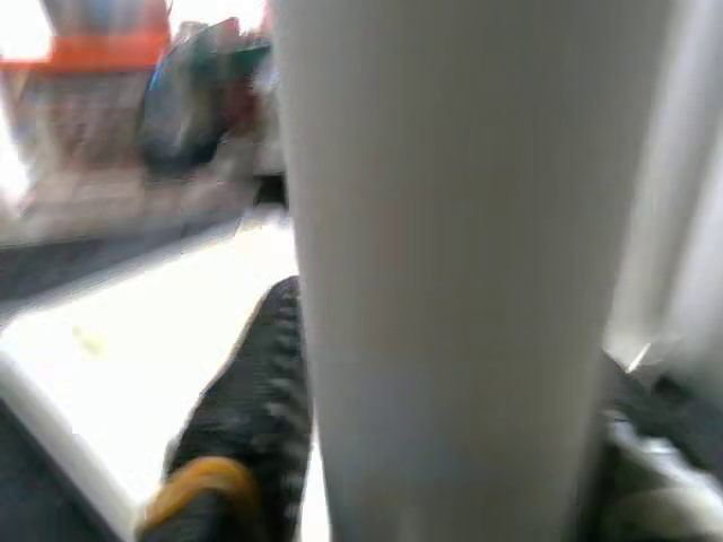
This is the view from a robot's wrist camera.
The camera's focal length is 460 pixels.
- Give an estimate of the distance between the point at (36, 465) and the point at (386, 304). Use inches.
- Around 14.0 in.
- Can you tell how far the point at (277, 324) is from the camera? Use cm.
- Close to 7.5 cm.
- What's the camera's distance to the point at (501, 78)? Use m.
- The camera is 0.046 m from the point at (501, 78).
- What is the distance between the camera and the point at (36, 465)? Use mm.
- I'd estimate 304 mm.
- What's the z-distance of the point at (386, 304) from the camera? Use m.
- Roughly 0.058 m from the viewpoint.
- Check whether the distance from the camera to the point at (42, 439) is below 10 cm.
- nope
